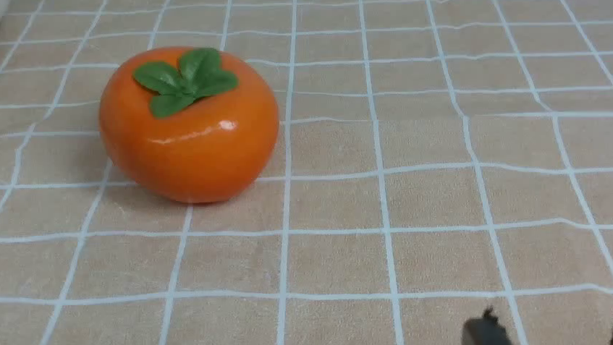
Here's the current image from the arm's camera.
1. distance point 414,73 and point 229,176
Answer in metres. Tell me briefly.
The segment joining point 414,73 and point 229,176 has a length of 0.162 m.
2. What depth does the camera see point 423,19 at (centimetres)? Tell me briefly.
Point 423,19 is at a depth of 46.0 cm.
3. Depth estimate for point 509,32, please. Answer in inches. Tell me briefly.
The range from the camera to point 509,32 is 17.3 in.
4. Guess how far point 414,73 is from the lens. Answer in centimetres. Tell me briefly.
The z-distance from the camera to point 414,73 is 40.8 cm.
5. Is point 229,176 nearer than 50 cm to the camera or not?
Yep.
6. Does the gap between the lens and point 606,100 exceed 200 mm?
Yep.
